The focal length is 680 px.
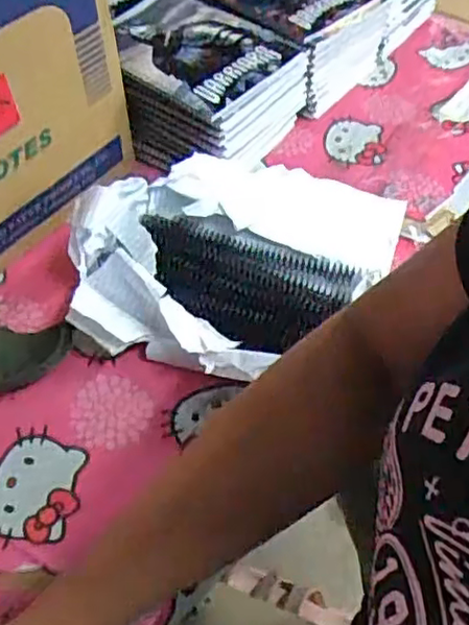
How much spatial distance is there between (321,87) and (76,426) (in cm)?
48.2

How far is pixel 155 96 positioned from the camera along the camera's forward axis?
68.2 centimetres

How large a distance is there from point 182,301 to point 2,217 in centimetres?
18.2

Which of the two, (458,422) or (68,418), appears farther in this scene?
(68,418)

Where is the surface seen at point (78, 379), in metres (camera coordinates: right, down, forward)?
(-0.133, 0.057, 0.599)

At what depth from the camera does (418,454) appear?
0.898 feet

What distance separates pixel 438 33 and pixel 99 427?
72.9cm

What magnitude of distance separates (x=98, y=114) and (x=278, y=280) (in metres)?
0.239

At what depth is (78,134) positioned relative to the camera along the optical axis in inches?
25.89

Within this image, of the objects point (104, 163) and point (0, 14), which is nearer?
point (0, 14)

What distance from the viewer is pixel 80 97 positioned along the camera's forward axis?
2.067 ft

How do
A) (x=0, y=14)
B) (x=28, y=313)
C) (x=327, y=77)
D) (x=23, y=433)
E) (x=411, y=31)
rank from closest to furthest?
(x=0, y=14) < (x=23, y=433) < (x=28, y=313) < (x=327, y=77) < (x=411, y=31)

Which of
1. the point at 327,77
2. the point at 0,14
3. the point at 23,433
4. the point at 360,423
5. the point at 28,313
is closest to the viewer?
the point at 360,423

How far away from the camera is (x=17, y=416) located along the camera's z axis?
0.579m

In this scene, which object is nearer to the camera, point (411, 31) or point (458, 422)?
point (458, 422)

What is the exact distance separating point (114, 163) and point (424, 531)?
22.12 inches

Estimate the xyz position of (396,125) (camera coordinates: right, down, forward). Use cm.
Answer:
(19.8, -22.8, 80.7)

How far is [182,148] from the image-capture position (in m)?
0.714

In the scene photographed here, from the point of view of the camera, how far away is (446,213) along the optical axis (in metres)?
0.717

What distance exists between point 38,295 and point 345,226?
0.311 metres

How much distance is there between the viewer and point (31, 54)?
0.553m

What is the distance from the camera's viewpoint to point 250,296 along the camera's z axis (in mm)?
627

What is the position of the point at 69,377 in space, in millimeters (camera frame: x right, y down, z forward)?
(-142, 55, 602)
